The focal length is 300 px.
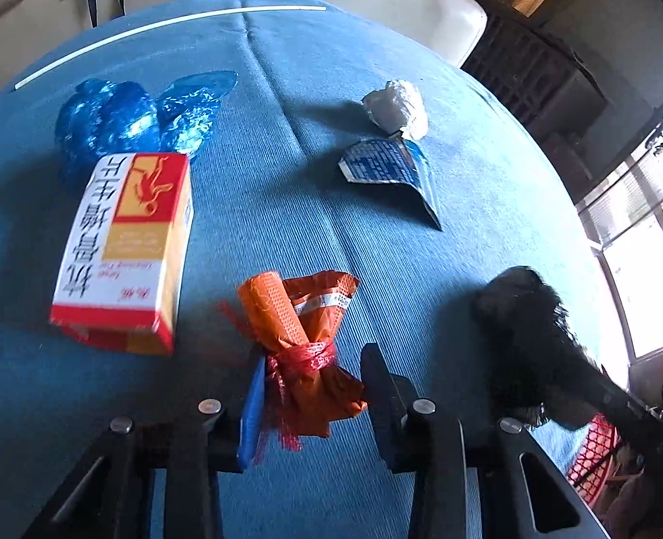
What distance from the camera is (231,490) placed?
0.097m

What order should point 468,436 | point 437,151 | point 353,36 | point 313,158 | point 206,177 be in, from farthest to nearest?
point 353,36, point 437,151, point 313,158, point 206,177, point 468,436

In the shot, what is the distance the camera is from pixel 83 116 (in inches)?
3.61

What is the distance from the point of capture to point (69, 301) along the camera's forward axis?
0.072 meters

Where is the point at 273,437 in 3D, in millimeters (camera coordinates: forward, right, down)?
(114, -25, 74)

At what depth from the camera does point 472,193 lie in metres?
0.238

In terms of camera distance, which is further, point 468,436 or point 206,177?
point 206,177

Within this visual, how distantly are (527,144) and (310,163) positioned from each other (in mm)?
396

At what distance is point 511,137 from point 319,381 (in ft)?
1.456

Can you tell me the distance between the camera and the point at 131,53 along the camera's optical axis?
214mm

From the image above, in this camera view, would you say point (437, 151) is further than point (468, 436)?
Yes

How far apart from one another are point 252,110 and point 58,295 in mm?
193

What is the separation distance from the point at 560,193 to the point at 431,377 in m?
0.381

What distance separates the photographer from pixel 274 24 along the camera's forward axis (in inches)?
12.65

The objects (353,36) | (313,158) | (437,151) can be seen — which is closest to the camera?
(313,158)

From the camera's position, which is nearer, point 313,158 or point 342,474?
point 342,474

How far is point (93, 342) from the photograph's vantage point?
9.9cm

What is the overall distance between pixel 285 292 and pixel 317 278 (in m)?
0.018

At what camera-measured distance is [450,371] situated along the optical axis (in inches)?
6.08

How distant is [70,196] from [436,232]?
24.9 centimetres

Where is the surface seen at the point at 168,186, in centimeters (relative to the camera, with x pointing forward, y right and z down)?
(10.3, -6.5, -3.4)

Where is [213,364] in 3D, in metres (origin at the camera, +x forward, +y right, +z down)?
(0.121, -0.053, 0.043)

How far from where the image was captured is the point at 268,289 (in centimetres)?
11.1
